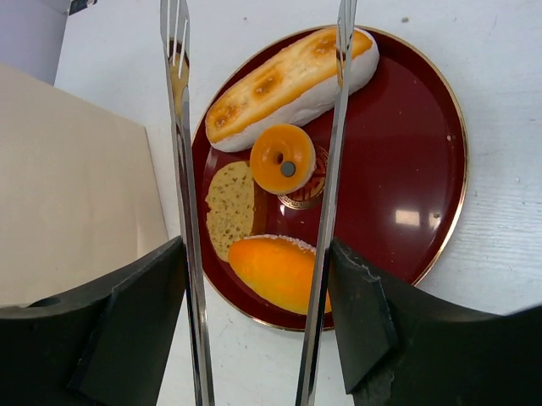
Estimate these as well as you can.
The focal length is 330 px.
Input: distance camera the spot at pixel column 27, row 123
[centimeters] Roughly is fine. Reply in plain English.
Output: Measured from the camera, the spot at pixel column 27, row 123 is 33 centimeters away.
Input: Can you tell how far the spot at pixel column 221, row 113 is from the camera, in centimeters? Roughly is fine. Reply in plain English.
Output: Along the camera's viewing axis, the spot at pixel column 221, row 113 is 37 centimeters out.
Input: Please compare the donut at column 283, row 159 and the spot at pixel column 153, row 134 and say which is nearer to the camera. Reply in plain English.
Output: Between the donut at column 283, row 159 and the spot at pixel column 153, row 134, the one that comes first in depth is the donut at column 283, row 159.
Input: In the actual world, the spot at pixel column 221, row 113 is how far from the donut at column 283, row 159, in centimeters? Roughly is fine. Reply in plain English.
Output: The real-world distance between the spot at pixel column 221, row 113 and the donut at column 283, row 159 is approximately 10 centimeters.
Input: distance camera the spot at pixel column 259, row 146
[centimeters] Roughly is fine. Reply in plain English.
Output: The spot at pixel column 259, row 146 sits 34 centimeters from the camera.
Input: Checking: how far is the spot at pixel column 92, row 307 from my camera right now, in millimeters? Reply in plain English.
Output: Along the camera's viewing axis, the spot at pixel column 92, row 307 is 73 millimeters out.
